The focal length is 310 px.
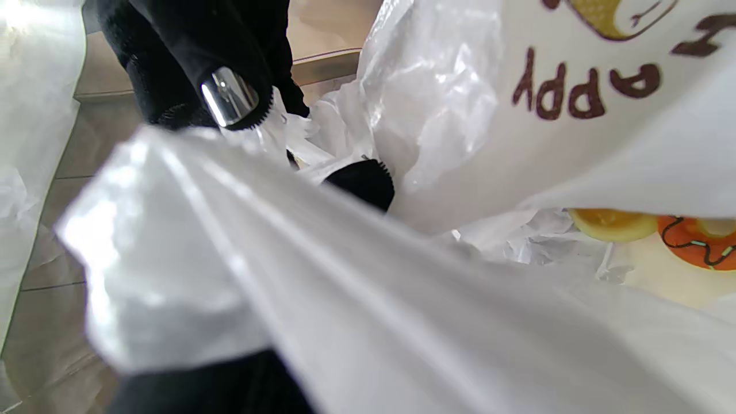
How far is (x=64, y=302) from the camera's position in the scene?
0.519m

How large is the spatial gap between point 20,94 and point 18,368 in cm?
66.9

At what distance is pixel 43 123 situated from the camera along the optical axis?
0.705m

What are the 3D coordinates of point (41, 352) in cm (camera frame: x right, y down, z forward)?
(-50.2, 21.8, 47.7)

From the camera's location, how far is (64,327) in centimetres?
50.0

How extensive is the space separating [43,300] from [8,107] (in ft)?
1.747

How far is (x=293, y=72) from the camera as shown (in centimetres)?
81.6

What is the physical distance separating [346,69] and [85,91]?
2.156ft

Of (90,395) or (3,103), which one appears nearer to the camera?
(90,395)

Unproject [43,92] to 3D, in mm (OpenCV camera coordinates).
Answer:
(-789, -294, 755)

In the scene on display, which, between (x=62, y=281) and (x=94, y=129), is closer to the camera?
(x=62, y=281)

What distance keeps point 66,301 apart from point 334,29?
33.41 inches

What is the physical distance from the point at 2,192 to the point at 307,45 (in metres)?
0.726

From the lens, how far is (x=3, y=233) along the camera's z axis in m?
0.558

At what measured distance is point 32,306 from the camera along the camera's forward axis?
0.507 metres

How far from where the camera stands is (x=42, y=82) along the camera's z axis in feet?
2.524

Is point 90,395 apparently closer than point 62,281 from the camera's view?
Yes

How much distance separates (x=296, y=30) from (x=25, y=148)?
0.676m

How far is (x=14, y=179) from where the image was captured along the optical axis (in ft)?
2.029

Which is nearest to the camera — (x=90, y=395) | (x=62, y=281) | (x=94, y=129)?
(x=90, y=395)

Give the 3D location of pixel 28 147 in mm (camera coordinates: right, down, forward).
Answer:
(-728, -139, 666)

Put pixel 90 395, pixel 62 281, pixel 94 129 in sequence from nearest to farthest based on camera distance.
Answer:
pixel 90 395 < pixel 62 281 < pixel 94 129

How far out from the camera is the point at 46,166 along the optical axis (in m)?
0.646
